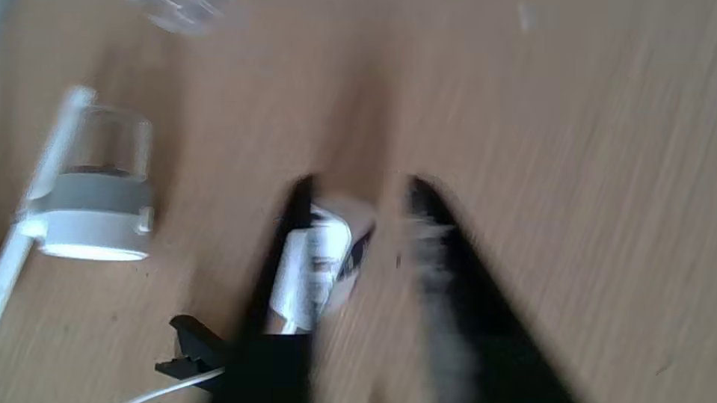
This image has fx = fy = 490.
The estimated depth of the black clip @ (194, 352) from the camera is 27.7 centimeters.
From where the picture was taken, the spot at pixel (697, 116) is about 24.3 centimeters away.
Looking through the camera, the spot at pixel (256, 77) is about 30.6 centimeters away.
The spot at pixel (638, 246) lies at roughly 24.1 centimeters from the camera.
The camera sees the spot at pixel (29, 266) at a depth of 32.7 centimeters.
